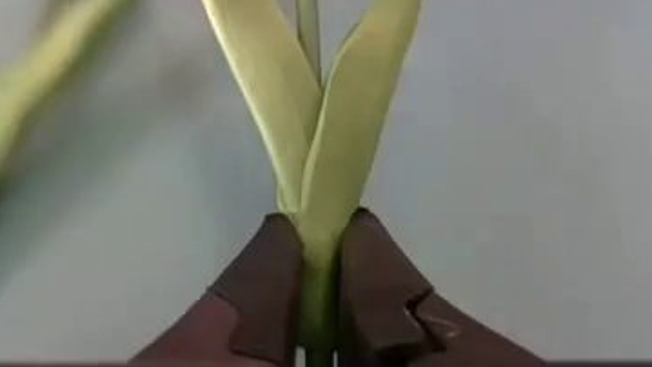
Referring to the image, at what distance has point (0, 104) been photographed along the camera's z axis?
148mm

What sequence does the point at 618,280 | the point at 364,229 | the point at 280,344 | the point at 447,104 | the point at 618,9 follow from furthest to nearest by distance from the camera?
the point at 618,9
the point at 447,104
the point at 618,280
the point at 364,229
the point at 280,344

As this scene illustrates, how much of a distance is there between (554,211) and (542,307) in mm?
27

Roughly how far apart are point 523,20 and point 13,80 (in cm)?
15.6

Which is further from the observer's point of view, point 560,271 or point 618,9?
point 618,9

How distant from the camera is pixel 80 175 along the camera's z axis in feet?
0.519

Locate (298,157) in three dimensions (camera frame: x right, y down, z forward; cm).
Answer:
(-0.5, -0.5, 10.9)

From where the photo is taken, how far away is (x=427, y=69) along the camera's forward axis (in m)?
0.182

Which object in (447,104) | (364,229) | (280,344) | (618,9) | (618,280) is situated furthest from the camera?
(618,9)

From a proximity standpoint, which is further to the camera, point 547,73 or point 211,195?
point 547,73

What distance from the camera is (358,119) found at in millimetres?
112

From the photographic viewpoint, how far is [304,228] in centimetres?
10.0

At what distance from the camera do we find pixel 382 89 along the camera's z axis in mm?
116

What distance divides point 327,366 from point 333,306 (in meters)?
0.010

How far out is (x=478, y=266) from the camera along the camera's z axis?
0.154m

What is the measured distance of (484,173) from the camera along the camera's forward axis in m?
0.166

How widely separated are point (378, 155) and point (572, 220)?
5.2 cm

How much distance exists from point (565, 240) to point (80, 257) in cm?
12.4

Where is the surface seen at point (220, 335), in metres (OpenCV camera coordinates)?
(-0.011, 0.016, 0.064)

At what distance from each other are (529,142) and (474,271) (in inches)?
1.69

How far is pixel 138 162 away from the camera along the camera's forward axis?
0.161m

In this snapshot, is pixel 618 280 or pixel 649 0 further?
pixel 649 0

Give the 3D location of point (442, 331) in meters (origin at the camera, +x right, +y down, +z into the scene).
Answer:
(0.012, 0.016, 0.068)
